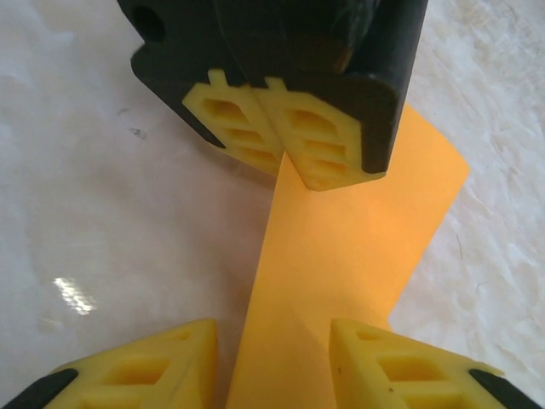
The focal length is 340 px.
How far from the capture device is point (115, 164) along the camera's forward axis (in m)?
0.11

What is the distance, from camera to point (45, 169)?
10.0cm

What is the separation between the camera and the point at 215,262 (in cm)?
11.5

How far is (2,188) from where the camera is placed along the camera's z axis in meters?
0.09

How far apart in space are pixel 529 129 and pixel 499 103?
1.48 inches

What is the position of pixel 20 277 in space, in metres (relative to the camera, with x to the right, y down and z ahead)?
(-0.067, 0.018, 0.088)

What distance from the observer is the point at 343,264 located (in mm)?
132

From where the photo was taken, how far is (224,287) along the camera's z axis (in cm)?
11.3

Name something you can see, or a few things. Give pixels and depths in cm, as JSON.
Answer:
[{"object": "sheet", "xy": [341, 256], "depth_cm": 13.2}]

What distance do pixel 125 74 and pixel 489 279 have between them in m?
0.20

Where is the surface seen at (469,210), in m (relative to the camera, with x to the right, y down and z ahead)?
(0.116, 0.001, 0.195)

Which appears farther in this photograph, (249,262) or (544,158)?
(544,158)

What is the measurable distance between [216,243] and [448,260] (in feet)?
0.40

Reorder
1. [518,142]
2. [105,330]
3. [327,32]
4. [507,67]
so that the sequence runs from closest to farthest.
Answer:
[327,32] → [105,330] → [518,142] → [507,67]

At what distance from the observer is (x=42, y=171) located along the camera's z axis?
9.9cm

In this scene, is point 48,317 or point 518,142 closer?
point 48,317

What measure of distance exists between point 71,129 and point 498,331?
0.21 metres

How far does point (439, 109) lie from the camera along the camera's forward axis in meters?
0.22
